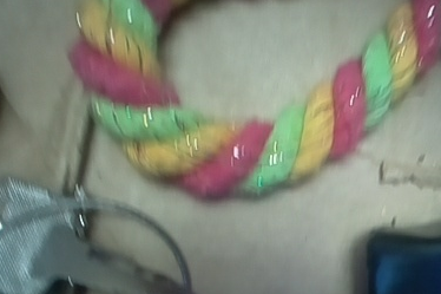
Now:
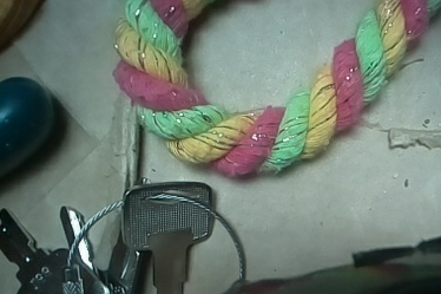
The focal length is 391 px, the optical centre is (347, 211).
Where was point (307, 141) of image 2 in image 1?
[295, 164]
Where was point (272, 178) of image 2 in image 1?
[245, 203]
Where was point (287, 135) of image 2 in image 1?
[273, 154]
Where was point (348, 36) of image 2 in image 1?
[352, 55]
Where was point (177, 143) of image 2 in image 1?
[138, 149]
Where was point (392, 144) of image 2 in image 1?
[383, 178]
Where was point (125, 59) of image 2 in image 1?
[88, 40]
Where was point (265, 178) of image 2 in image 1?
[237, 202]
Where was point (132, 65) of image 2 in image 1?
[96, 48]
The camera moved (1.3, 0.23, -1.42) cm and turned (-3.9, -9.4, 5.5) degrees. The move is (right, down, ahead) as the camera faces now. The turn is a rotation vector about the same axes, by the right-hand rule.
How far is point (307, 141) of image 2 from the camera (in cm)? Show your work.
Match in image 1: (295, 164)
Lens distortion: small
Without the rotation = (295, 164) rotated by (3.9, 9.4, -5.5) degrees = (354, 139)
Shift in x = 354 - 307 = 47 px
Pixels from centre = 354 - 347 = 7 px
Depth = (focal length × move right - pixels from centre × move ahead) / shift = (391 × 1.3 - 7 × (-1.42)) / 47 = (508.3 - (-9.94)) / 47 = 518.24 / 47 = 11.0 cm
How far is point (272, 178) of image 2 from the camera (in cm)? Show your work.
Match in image 1: (245, 203)
Lens distortion: small
Without the rotation = (245, 203) rotated by (3.9, 9.4, -5.5) degrees = (309, 183)
Shift in x = 309 - 272 = 37 px
Pixels from centre = 309 - 347 = -38 px
Depth = (focal length × move right - pixels from centre × move ahead) / shift = (391 × 1.3 - (-38) × (-1.42)) / 37 = (508.3 - 53.96) / 37 = 454.34 / 37 = 12.3 cm
